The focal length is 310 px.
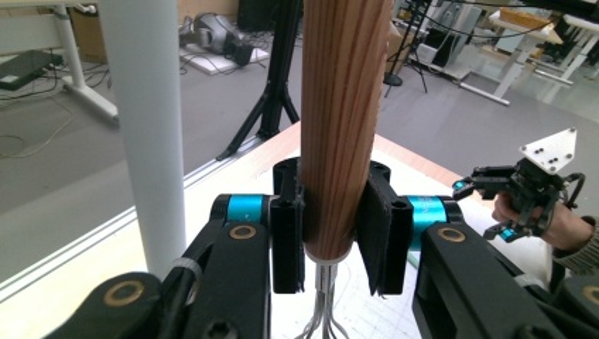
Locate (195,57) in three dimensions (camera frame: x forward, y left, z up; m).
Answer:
(2.257, 0.769, 0.830)

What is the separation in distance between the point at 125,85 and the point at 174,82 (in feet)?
0.047

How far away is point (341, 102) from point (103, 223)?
1272 mm

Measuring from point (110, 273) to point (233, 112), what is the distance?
5.224ft

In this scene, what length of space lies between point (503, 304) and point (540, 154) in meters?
0.463

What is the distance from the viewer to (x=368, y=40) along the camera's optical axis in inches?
2.62

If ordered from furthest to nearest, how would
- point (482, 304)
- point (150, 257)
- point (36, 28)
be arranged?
point (36, 28)
point (150, 257)
point (482, 304)

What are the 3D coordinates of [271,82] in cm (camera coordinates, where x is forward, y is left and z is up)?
(149.7, 13.6, 42.4)

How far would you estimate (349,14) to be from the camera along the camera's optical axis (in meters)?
0.064

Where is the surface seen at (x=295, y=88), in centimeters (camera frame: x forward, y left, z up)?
(234.2, 2.8, 62.0)

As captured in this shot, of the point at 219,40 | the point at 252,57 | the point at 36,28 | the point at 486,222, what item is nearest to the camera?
the point at 486,222

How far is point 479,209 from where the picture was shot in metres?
0.625

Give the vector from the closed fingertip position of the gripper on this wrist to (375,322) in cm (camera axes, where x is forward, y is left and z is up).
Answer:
(28.3, -8.8, -19.2)

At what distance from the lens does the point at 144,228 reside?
12.9 cm

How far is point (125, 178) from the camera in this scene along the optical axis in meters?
1.302

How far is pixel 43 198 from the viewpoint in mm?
1143

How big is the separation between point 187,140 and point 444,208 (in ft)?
5.343

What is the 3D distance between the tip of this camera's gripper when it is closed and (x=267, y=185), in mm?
438

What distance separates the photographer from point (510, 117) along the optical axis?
9.010ft

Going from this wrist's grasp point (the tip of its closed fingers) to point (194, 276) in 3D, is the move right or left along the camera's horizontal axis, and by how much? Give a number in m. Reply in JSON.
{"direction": "left", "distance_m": 0.032}

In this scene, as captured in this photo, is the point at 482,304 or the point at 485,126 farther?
the point at 485,126

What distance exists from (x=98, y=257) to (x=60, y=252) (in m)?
0.807

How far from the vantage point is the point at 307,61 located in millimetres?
73

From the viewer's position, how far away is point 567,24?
404.6 cm

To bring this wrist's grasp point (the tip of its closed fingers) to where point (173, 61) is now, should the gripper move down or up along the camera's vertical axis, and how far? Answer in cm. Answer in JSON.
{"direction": "up", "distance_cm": 4.1}

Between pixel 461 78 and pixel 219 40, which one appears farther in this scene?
pixel 461 78

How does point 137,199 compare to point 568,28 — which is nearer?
point 137,199
